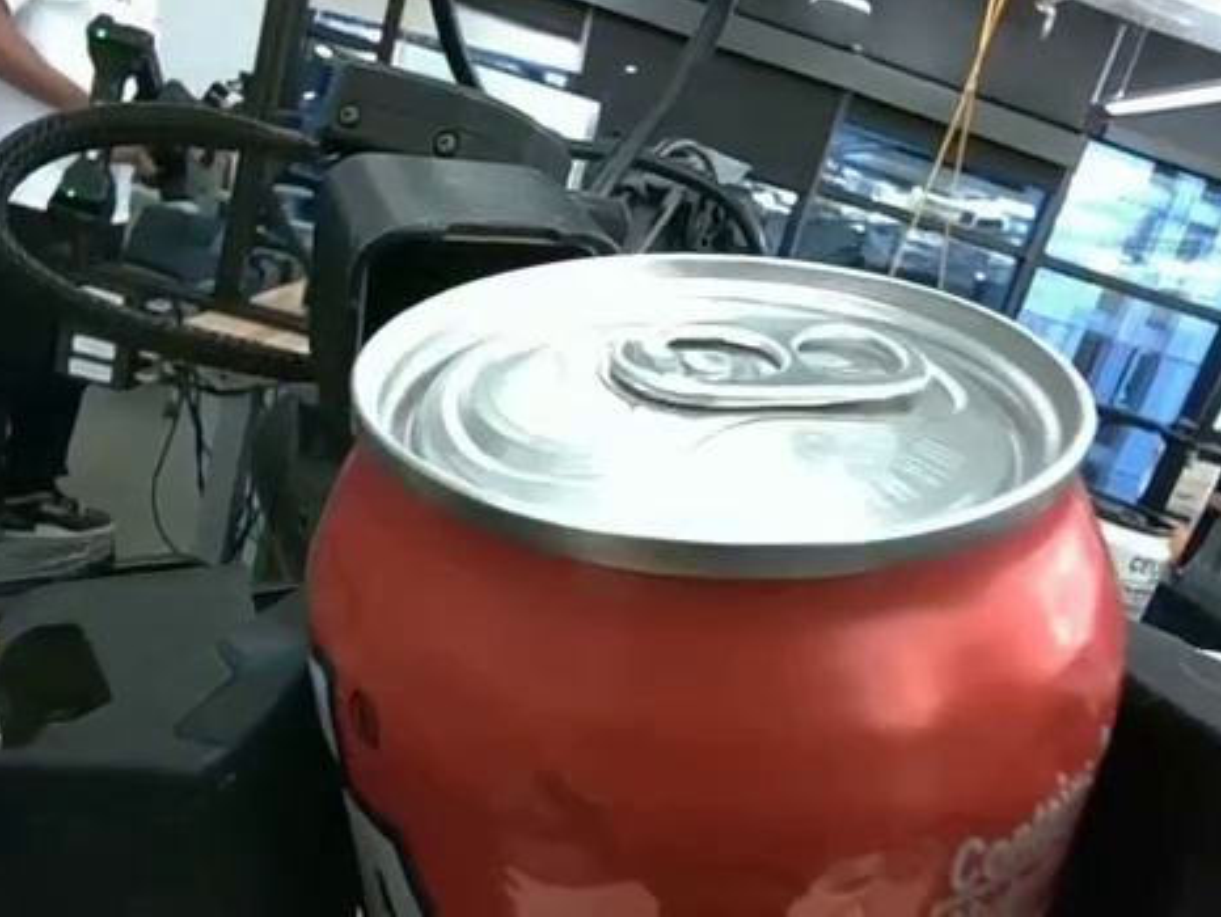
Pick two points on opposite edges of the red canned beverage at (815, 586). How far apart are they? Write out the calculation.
Physical span: about 6.7 cm
Edges: (310, 586), (1117, 586)
Apparent span = 1117 - 310 = 807 px
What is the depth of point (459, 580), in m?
0.062
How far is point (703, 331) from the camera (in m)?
0.086
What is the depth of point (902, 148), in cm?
433.5
